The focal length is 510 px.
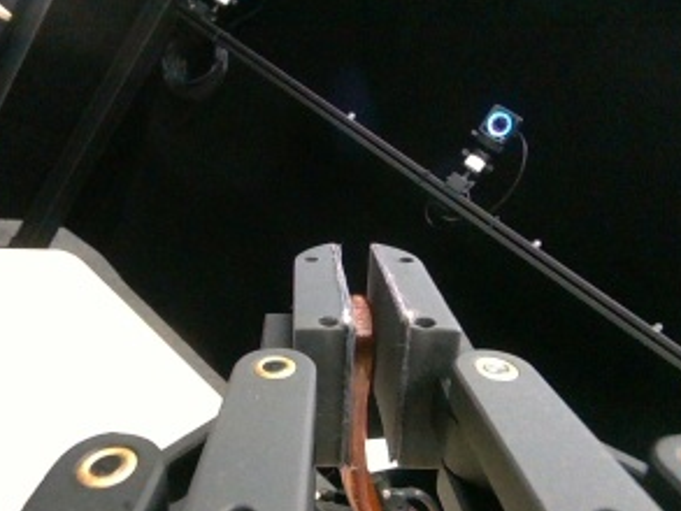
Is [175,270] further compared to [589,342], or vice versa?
[175,270]

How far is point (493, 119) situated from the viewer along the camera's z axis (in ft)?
3.975

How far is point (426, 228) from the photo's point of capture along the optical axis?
1324 millimetres

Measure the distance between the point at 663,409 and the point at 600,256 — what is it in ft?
1.204

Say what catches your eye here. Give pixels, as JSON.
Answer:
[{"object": "handle", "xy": [356, 437]}]

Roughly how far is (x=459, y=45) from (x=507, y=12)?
12.9 centimetres

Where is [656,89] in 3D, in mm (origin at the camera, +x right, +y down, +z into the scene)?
(688, -364, 1138)

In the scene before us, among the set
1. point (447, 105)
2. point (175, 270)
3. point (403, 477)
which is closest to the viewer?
point (403, 477)

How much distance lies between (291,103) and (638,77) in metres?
0.845

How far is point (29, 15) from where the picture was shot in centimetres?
211.6

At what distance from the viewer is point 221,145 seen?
151.9 centimetres

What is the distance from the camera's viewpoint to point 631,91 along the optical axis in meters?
1.154

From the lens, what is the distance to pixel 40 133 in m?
1.448

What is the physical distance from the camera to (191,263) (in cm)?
157.8

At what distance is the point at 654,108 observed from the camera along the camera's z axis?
1142 mm

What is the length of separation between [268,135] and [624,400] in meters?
1.130

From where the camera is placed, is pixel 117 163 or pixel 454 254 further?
pixel 117 163

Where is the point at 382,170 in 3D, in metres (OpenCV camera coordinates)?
(0.109, -0.226, 1.351)
